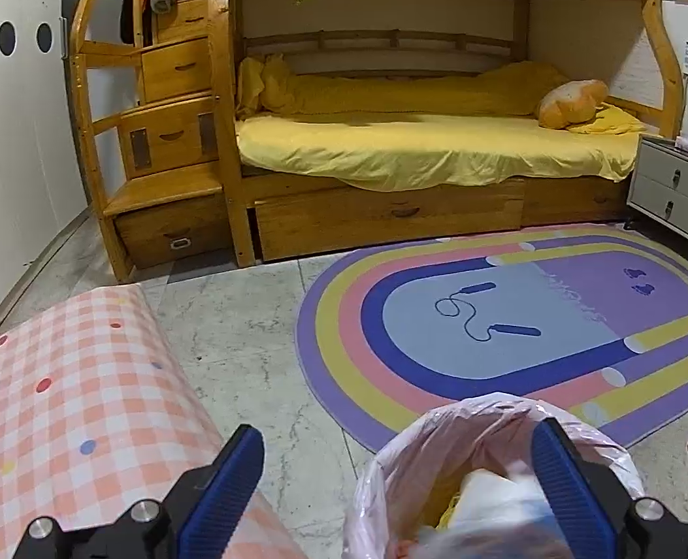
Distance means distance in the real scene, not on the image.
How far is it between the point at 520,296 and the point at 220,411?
0.80 metres

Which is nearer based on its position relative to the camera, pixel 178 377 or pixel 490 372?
pixel 178 377

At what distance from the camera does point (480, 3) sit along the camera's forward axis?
2.19 m

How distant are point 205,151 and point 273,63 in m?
0.83

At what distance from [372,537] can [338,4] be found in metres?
2.66

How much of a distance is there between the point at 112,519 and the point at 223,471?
0.12 metres

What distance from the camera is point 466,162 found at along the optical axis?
3.955ft

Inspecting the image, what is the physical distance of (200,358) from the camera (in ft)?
2.93

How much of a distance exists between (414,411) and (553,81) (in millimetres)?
2291

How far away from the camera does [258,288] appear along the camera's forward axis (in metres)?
1.14

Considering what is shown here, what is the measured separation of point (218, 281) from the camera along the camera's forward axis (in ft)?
3.96

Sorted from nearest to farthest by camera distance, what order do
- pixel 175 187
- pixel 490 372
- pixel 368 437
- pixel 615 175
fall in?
pixel 368 437
pixel 490 372
pixel 175 187
pixel 615 175

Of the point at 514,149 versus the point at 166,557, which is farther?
the point at 514,149

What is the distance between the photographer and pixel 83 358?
0.25 meters

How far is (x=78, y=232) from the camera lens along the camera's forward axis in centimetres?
185.3

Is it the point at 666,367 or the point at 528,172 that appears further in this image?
the point at 528,172

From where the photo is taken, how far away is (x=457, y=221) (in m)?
1.32

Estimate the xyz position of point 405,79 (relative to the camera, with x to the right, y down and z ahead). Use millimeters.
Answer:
(339, -1243, 2254)

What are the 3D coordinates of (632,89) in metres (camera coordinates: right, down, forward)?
(1.447, -1.072, 1.544)

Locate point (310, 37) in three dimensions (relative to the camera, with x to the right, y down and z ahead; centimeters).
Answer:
(-24.8, -149.2, 215.4)

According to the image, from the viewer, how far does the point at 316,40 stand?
2.17 metres

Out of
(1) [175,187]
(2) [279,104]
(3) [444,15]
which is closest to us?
(1) [175,187]

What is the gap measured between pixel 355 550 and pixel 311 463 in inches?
15.53
